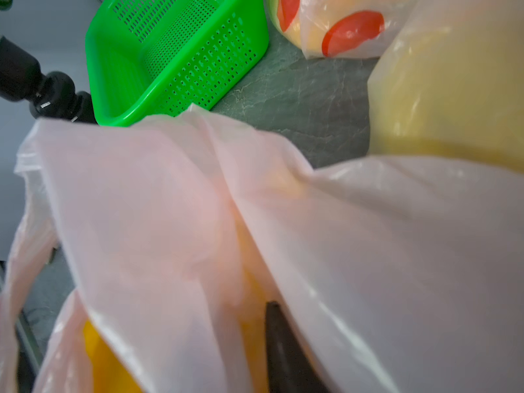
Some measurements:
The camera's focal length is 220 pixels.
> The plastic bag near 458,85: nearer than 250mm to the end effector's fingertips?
Yes
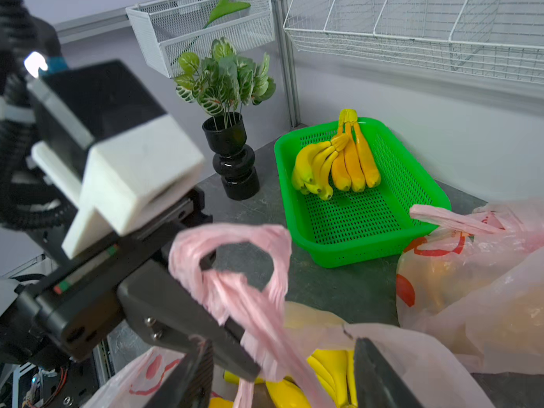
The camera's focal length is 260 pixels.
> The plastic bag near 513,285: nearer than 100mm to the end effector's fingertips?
No
